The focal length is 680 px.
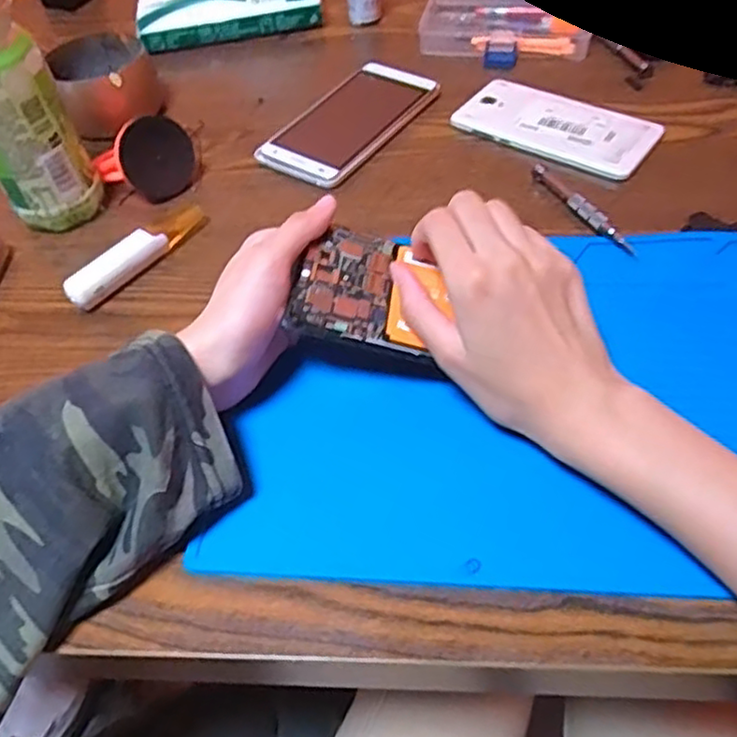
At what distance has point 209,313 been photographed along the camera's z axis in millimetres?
341

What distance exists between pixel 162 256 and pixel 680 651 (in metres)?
0.37

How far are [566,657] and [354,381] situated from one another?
17.0 centimetres

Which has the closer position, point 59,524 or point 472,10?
point 59,524

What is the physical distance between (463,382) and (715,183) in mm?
264

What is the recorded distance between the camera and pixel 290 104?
581mm

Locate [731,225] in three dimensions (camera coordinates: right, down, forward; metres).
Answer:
(0.229, -0.090, 0.430)

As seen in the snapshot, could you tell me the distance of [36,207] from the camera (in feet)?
1.51

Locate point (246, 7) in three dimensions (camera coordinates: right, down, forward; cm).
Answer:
(-11.3, -33.5, 63.4)

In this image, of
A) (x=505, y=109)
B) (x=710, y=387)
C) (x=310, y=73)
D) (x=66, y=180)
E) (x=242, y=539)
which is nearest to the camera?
(x=242, y=539)

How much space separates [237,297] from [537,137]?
28.6 centimetres

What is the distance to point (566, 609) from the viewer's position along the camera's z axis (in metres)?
0.29

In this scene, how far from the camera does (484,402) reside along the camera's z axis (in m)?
0.33

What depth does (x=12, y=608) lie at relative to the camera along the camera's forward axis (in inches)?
11.31

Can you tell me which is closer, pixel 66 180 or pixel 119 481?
pixel 119 481

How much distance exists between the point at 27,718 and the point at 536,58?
2.948 feet

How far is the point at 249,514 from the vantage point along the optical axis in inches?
12.93

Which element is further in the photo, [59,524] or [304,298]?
[304,298]

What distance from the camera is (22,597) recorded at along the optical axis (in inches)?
11.36

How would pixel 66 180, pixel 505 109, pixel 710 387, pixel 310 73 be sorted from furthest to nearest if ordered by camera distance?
1. pixel 310 73
2. pixel 505 109
3. pixel 66 180
4. pixel 710 387

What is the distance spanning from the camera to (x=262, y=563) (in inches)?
12.40

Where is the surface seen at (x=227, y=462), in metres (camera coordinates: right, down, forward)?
(-0.066, 0.044, 0.318)

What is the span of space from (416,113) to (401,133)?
0.088 ft
